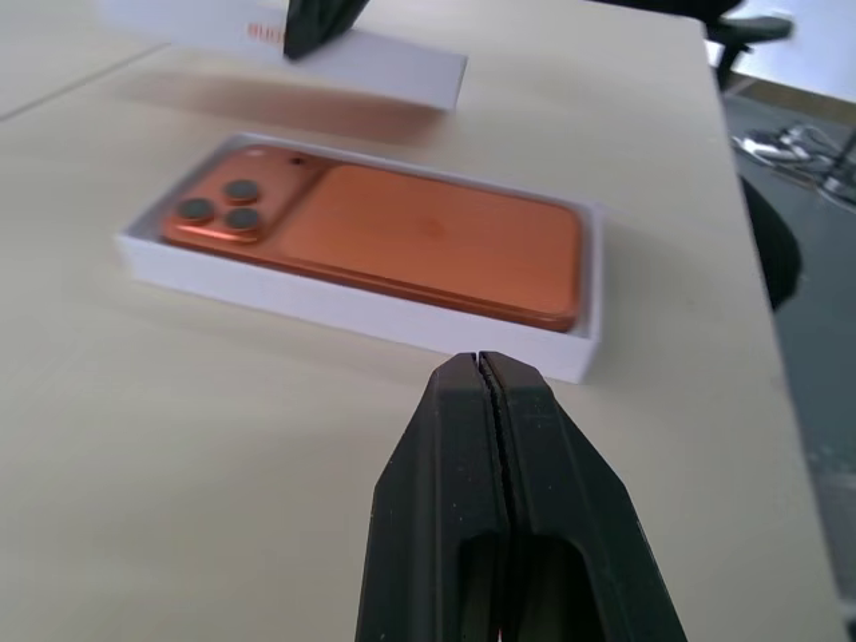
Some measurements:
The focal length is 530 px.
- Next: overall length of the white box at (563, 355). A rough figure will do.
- 171 mm.
